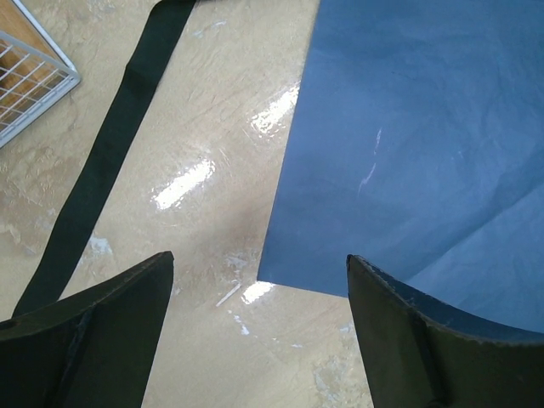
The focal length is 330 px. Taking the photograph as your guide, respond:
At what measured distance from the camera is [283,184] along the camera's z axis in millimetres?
254

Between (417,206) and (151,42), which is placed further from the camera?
(417,206)

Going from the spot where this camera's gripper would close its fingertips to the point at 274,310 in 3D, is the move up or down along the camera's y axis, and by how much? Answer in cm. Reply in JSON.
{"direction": "down", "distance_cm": 5.8}

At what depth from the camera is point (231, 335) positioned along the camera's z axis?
0.865 feet

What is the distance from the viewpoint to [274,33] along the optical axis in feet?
0.794

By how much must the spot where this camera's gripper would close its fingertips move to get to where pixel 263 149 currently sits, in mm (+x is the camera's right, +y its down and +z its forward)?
(-3, -68, 102)

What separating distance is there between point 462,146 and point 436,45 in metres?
0.080

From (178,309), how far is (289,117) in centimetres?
17.2

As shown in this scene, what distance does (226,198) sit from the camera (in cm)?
25.2

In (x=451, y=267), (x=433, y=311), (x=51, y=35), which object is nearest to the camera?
(x=433, y=311)

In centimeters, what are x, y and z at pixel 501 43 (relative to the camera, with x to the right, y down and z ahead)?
(17.3, -12.6, 25.2)

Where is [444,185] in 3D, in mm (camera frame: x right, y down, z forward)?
(132, -17, 261)

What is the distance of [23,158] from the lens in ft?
0.786

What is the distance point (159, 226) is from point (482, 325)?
0.734ft

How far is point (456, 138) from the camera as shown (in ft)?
0.847

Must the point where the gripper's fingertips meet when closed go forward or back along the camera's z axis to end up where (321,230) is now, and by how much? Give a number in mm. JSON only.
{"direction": "forward", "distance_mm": 111}

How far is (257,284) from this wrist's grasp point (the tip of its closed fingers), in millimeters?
118

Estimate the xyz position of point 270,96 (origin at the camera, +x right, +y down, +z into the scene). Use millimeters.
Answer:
(-5, -82, 246)

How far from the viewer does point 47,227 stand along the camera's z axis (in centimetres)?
24.6

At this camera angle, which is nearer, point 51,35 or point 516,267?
point 51,35

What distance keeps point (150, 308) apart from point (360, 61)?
223 mm

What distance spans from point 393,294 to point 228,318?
0.627 feet

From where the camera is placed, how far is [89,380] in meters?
0.081

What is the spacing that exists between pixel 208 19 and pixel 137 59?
2.34 inches

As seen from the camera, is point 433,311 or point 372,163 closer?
point 433,311

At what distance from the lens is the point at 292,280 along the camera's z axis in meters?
0.262

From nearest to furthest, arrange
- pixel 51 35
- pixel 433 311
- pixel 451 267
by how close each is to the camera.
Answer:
pixel 433 311 → pixel 51 35 → pixel 451 267
